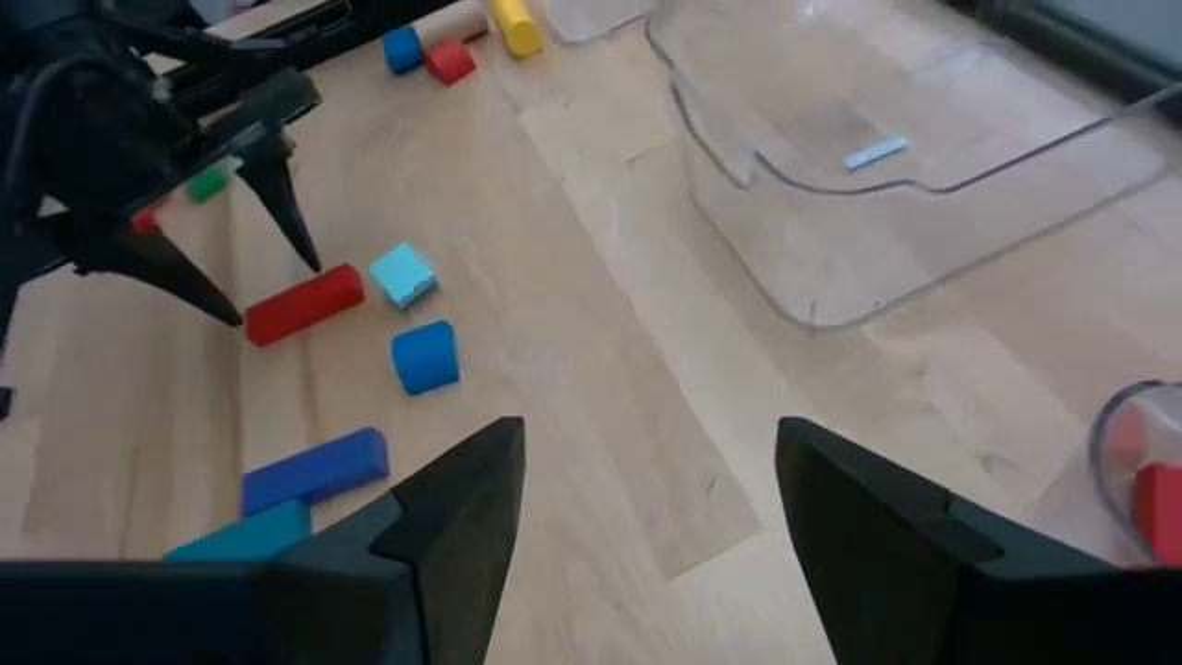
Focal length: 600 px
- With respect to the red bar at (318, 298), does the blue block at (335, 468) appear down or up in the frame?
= down
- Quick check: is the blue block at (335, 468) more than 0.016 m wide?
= Yes.
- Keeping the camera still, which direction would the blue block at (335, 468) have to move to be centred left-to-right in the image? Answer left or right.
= right
